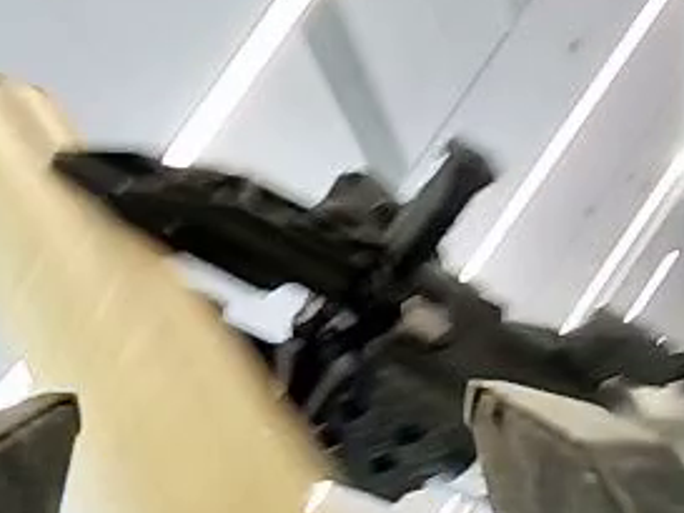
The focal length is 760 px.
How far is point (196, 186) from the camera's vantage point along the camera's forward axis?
235 millimetres

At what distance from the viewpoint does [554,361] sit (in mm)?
256

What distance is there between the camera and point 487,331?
0.822ft

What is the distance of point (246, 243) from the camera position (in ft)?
0.799

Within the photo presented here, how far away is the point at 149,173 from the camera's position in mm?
233

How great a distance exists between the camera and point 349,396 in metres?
0.244
